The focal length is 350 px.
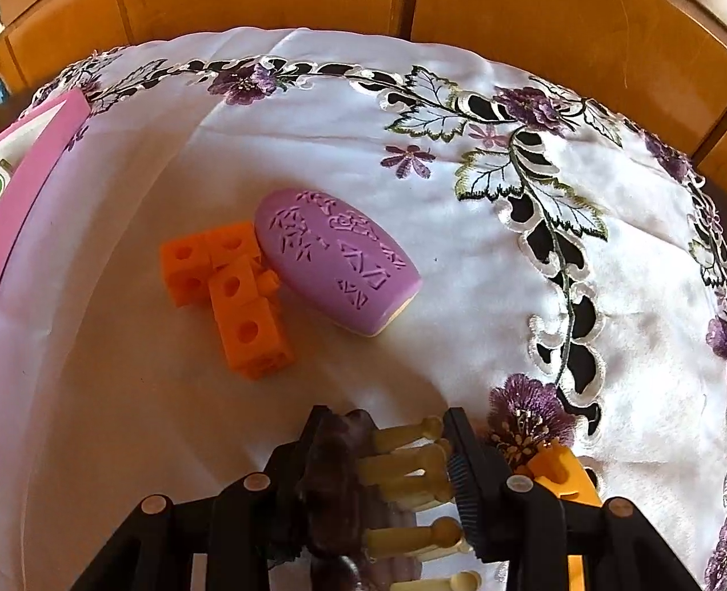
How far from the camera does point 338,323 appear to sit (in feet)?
0.412

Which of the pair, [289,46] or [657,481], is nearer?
[657,481]

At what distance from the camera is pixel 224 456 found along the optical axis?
11.1cm

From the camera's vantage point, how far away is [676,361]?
132 mm

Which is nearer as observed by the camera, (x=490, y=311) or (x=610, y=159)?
(x=490, y=311)

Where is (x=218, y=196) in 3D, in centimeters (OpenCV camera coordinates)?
(-7.4, -5.1, 16.4)

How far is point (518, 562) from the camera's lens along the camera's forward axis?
49mm

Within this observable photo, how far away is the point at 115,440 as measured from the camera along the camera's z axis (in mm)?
109

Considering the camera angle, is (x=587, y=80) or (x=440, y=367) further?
(x=587, y=80)

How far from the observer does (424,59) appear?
0.780 feet

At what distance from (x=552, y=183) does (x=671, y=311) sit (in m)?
0.106

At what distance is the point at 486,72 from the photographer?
23.3 cm

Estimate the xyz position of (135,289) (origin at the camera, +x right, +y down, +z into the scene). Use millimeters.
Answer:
(-106, -5, 139)

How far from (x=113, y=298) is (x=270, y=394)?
0.093 m

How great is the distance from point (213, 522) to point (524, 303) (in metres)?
0.142

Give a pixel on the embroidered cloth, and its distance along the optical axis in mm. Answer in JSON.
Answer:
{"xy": [337, 124], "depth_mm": 192}

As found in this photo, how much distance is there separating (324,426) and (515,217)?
13.8 cm

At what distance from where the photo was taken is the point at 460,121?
199 millimetres
